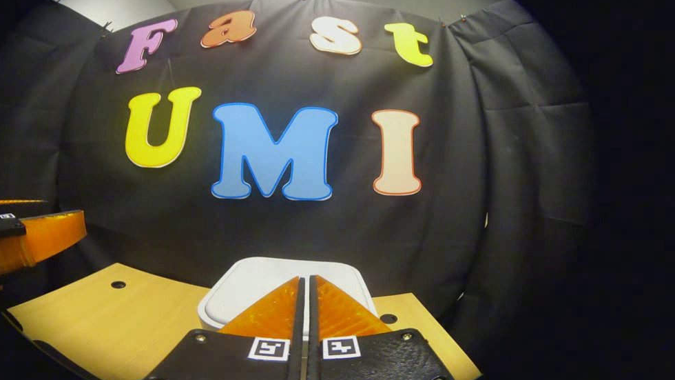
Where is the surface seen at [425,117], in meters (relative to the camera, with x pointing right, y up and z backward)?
(0.300, 0.267, -0.661)

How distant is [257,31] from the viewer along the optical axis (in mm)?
521

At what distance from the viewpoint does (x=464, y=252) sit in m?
0.736

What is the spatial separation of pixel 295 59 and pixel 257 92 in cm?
17.4

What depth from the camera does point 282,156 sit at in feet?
1.897

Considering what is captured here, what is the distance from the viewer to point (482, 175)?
0.708 metres

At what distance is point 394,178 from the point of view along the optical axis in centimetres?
65.4

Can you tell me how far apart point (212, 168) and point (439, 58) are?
3.080 ft

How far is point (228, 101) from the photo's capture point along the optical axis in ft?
1.754

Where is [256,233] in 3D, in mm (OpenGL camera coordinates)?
(-227, -142, -589)

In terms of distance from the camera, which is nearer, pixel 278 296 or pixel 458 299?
pixel 278 296

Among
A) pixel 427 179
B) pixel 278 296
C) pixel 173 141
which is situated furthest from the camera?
pixel 427 179

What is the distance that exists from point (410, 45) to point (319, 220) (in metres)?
0.777

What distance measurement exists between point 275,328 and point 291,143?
0.554m

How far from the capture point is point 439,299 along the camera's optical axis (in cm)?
75.7

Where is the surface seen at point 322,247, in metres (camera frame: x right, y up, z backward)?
(-0.042, -0.193, -0.629)

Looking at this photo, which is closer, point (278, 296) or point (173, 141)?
point (278, 296)

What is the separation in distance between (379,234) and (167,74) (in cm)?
93.1

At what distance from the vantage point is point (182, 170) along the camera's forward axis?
527 millimetres

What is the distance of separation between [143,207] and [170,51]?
0.645 m

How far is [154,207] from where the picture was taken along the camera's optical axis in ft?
1.685

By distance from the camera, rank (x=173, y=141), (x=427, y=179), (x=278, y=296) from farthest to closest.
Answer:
(x=427, y=179) → (x=173, y=141) → (x=278, y=296)

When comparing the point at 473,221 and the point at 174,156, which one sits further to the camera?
the point at 473,221
